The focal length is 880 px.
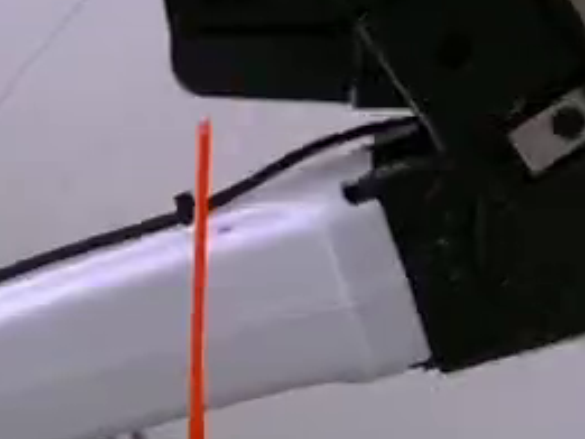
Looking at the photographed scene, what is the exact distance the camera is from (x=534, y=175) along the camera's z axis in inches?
6.54

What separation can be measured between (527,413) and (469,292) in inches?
23.28

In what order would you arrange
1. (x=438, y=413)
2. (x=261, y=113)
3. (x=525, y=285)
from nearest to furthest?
(x=525, y=285) < (x=261, y=113) < (x=438, y=413)

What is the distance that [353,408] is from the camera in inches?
30.78

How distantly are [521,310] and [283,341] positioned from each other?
0.06 m

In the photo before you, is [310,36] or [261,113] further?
[261,113]

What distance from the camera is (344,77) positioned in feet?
0.78

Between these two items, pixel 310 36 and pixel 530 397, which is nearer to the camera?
pixel 310 36

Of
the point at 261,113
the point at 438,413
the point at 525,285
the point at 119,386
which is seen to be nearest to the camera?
the point at 525,285

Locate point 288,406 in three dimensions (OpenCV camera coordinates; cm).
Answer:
(-0.5, 16.7, 78.1)

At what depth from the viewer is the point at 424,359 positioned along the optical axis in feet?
0.77

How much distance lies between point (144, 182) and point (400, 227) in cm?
54.2

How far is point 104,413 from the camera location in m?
0.26

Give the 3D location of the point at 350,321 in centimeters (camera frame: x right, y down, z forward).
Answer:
(1.5, 2.7, 23.6)

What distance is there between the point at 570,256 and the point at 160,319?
0.11 metres

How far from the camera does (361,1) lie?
0.15 meters

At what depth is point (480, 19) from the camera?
0.513ft

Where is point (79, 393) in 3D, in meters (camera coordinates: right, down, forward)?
(-0.064, 0.052, 0.256)

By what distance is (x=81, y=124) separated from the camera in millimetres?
736

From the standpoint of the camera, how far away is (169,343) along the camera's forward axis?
250 mm

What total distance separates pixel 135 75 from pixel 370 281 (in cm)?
53.7

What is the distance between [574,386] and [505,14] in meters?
0.68

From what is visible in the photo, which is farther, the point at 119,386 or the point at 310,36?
the point at 119,386
